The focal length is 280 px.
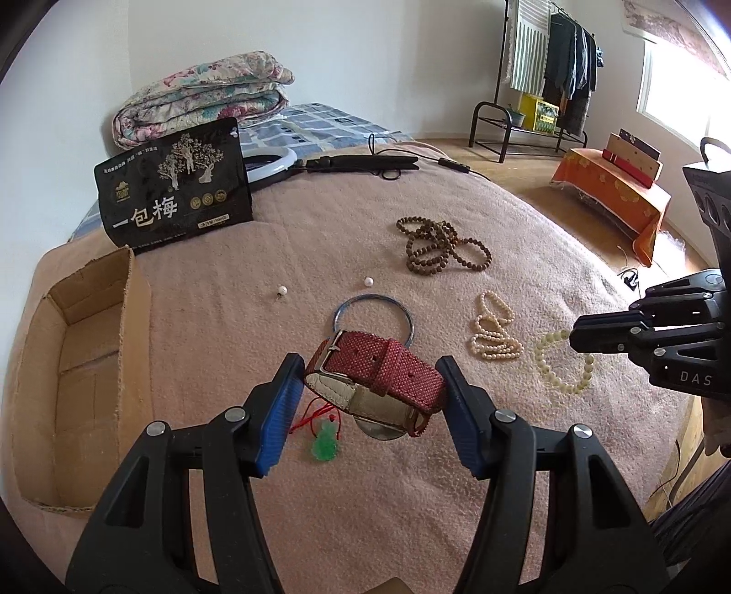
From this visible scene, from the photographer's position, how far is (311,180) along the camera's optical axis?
46.9 centimetres

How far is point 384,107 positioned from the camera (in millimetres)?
1576

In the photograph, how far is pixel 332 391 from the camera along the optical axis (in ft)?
0.41

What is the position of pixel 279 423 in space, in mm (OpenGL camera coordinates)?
(-28, -45, -82)

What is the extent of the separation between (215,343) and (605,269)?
1.737ft

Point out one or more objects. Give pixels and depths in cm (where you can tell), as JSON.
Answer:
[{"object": "open cardboard box", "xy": [73, 366]}, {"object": "red-strapped watch", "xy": [375, 375], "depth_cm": 9.0}, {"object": "black snack bag", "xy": [176, 188], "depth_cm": 30.5}, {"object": "folded quilt", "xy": [206, 96], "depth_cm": 74.8}]

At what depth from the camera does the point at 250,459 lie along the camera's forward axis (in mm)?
61

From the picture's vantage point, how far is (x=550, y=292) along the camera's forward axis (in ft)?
0.93

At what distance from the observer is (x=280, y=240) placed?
33.5 centimetres

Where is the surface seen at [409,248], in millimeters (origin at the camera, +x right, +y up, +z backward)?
(48, 45, -314)

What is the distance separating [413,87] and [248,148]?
1.44 meters

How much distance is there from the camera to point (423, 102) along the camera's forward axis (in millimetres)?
1649

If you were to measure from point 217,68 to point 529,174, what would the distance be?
6.003 feet

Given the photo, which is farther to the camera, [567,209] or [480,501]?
[567,209]

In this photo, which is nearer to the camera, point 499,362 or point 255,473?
point 255,473

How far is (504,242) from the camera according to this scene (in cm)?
34.8

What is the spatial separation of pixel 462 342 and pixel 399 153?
48.0cm

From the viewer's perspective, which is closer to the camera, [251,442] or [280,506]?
[251,442]
